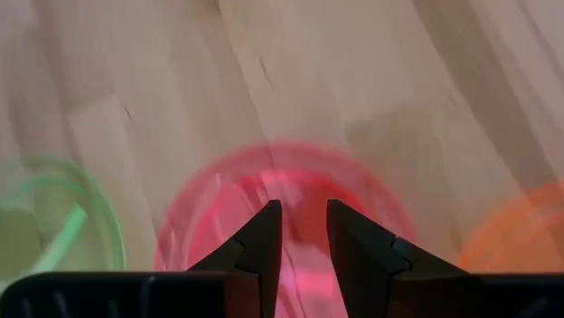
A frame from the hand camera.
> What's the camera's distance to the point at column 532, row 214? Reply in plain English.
Estimated at 15.5 cm.
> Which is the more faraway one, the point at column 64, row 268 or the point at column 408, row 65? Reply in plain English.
It would be the point at column 64, row 268.
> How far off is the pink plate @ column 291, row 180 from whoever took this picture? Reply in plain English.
Maybe 18.0 cm.
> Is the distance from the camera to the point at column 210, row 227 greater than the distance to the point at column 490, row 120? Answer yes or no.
Yes.
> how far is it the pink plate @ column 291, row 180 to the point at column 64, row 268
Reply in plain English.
About 17.6 cm apart.
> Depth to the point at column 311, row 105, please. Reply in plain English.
That's 18.1 cm.
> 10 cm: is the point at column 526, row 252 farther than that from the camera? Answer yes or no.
Yes.
